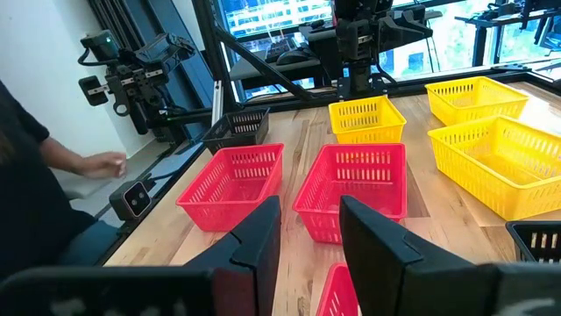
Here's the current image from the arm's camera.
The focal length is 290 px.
Compared with the fingertips, the red basket located at <238, 179> sits off to the side by 89 millimeters left.
The yellow basket located at <497, 156> lies ahead of the gripper tips, along the gripper axis, by 288 millimeters.
Seen from the wrist camera, the yellow basket located at <497, 156> is offset from the fingertips by 298 millimeters right.
The camera sees the red basket located at <238, 179> at a depth of 493 millimeters.
